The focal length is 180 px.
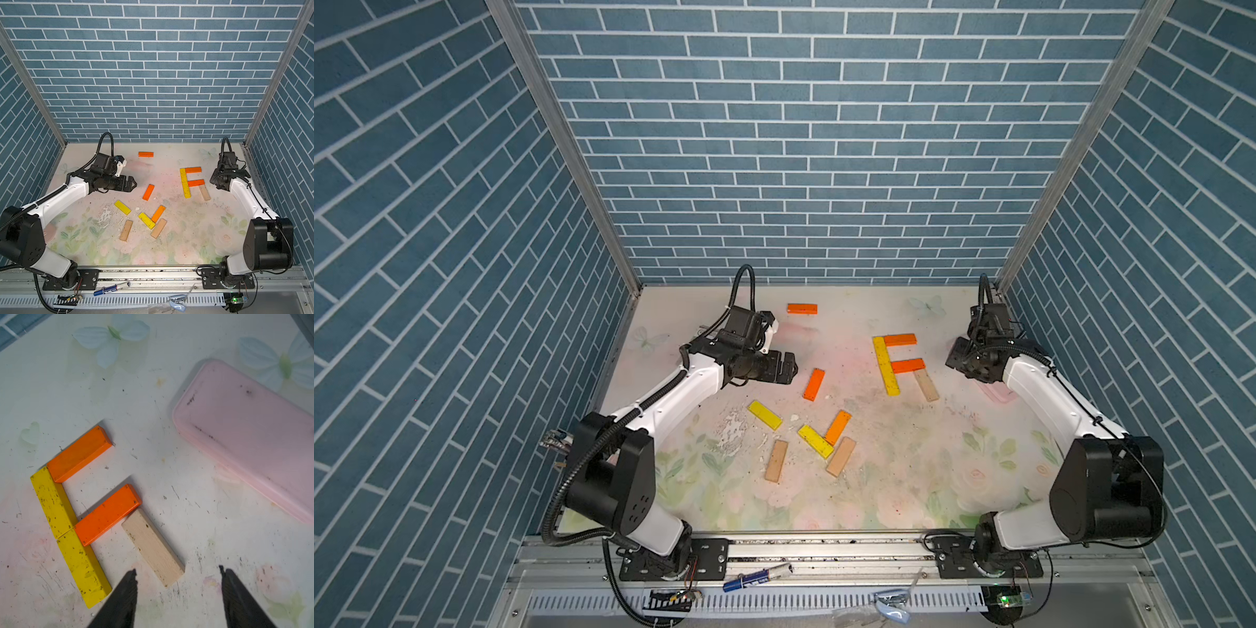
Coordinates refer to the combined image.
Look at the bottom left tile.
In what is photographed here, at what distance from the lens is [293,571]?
176 mm

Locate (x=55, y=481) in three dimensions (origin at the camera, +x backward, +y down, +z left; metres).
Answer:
(-0.258, 0.014, 0.138)

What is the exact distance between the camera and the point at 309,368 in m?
0.197

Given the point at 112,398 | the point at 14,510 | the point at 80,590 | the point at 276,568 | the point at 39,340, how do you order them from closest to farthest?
the point at 276,568
the point at 80,590
the point at 112,398
the point at 14,510
the point at 39,340

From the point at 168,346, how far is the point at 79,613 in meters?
0.359

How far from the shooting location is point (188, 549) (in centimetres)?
21.1

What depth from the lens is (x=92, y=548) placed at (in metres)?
0.246

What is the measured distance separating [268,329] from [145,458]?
0.711ft

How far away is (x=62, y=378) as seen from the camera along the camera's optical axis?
0.292m

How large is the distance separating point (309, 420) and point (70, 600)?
35.2cm

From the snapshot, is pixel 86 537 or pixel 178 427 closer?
pixel 178 427

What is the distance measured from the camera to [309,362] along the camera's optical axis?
19.7 cm

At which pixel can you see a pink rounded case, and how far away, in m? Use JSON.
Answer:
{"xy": [272, 441], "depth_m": 0.170}

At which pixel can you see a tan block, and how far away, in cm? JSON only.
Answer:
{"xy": [152, 547], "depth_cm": 21.0}

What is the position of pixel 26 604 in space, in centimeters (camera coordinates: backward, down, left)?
(-26.4, 17.5, 18.2)

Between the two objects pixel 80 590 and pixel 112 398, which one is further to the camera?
pixel 112 398

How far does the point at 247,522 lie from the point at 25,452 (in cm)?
33.1

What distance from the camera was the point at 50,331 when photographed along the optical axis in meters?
0.310

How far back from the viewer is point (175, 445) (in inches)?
9.03
